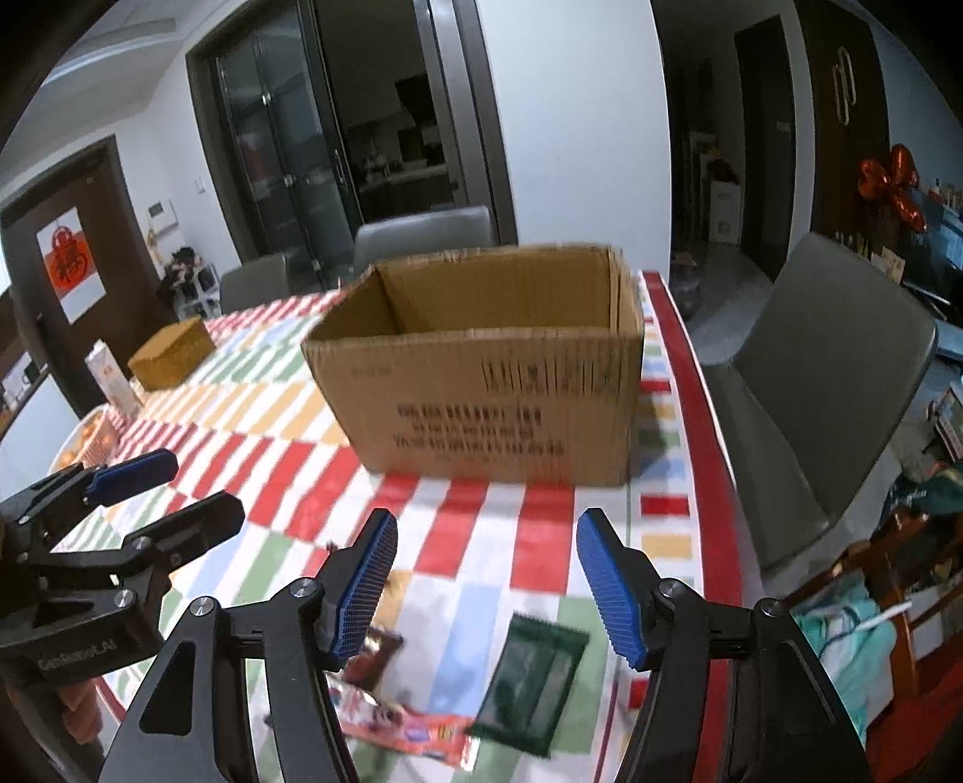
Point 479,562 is 0 millimeters above the table.
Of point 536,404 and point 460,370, point 460,370 is higher.
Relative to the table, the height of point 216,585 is 0 millimeters.
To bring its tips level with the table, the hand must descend 141 millimeters.
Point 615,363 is 131 millimeters above the table.
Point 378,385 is 114 millimeters above the table.
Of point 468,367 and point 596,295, point 468,367 is higher.
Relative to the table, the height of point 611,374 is 123 millimeters.
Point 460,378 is 119 millimeters above the table.
